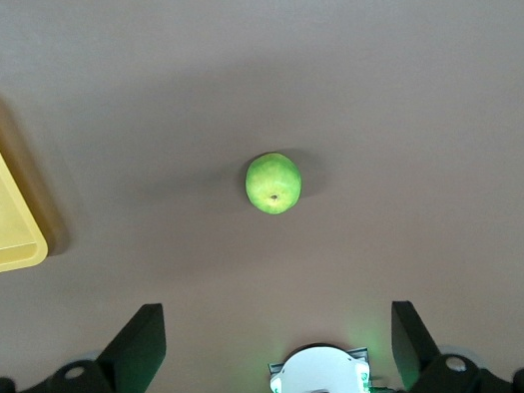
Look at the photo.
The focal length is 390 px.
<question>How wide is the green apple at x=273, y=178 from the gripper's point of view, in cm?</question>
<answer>Close to 7.4cm.</answer>
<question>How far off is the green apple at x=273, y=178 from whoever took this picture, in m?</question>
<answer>Roughly 0.510m.</answer>
